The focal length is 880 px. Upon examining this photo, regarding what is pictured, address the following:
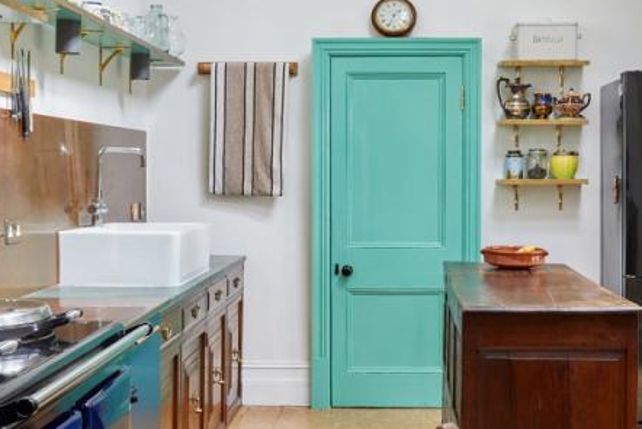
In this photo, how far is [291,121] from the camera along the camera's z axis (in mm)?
5653

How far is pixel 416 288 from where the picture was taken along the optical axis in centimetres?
557

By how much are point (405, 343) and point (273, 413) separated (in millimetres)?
925

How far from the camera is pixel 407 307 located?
5.59 m

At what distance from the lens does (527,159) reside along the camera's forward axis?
18.0 feet

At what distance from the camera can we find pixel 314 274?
5592mm

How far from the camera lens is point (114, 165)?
4.98 meters

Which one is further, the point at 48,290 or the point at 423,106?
the point at 423,106

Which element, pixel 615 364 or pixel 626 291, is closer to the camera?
pixel 615 364

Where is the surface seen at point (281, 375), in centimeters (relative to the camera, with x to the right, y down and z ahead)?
(-25, 103, 575)

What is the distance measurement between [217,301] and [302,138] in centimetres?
143

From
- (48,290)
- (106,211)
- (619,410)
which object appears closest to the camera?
(619,410)

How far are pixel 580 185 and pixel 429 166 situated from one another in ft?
3.20

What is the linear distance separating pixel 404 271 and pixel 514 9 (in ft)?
5.94

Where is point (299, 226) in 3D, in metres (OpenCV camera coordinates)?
(-0.13, 0.07, 5.68)

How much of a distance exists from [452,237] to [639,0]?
6.34 ft

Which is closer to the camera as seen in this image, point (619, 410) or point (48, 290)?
point (619, 410)

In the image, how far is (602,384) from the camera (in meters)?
3.10

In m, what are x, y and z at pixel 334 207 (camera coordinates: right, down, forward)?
(0.09, -0.05, 5.57)

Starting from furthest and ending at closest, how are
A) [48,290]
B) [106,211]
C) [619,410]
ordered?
[106,211]
[48,290]
[619,410]

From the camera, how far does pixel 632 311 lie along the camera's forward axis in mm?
3059

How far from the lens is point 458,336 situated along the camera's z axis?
3323 millimetres

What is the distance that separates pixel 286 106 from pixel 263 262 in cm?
100
